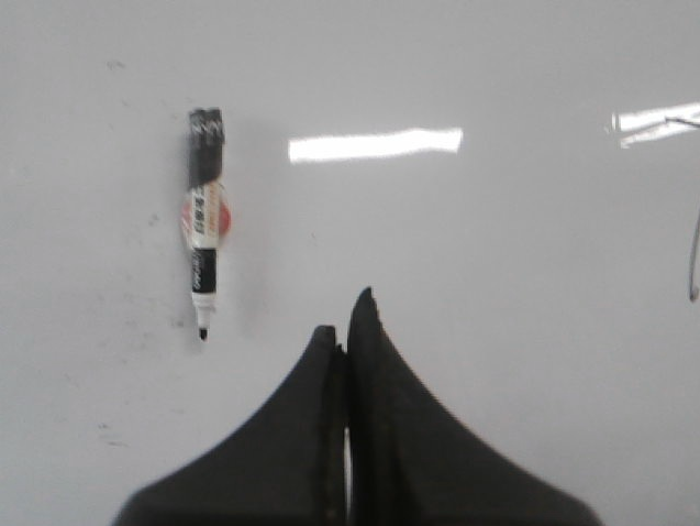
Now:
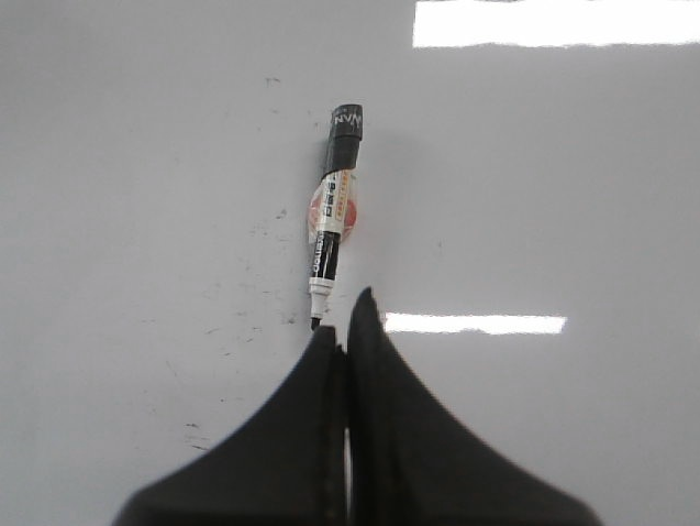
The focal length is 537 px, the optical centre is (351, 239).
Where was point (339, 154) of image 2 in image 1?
[203, 169]
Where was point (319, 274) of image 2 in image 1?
[200, 290]
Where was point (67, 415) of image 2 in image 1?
out of view
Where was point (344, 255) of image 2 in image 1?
[224, 258]
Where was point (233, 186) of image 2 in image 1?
[94, 196]
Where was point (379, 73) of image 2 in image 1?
[237, 51]
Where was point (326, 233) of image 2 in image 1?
[202, 251]
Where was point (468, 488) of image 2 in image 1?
on the gripper
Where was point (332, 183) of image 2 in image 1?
[200, 198]
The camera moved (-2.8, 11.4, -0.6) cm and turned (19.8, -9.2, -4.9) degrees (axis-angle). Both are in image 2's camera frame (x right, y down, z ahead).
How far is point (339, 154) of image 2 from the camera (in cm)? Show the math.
Match in image 1: (203, 169)
Lens distortion: small
With the camera's turn undone = (203, 169) rotated by (-19.8, 9.2, 4.9) degrees = (291, 348)
Parallax in y = 348 − 154 = 194 px
Pixels from centre = 348 − 239 = 109 px
Depth = (focal length × move down − pixels from centre × move ahead) / parallax = (537 × 11.4 − 109 × (-0.6)) / 194 = (6121.8 − (-65.4)) / 194 = 6187.2 / 194 = 31.9 cm
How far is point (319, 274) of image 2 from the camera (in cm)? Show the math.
Match in image 1: (200, 290)
Lens distortion: small
With the camera's turn undone = (200, 290) rotated by (-19.8, 9.2, 4.9) degrees = (269, 476)
Parallax in y = 476 − 274 = 202 px
Pixels from centre = 476 − 239 = 237 px
Depth = (focal length × move down − pixels from centre × move ahead) / parallax = (537 × 11.4 − 237 × (-0.6)) / 202 = (6121.8 − (-142.2)) / 202 = 6264 / 202 = 31.0 cm
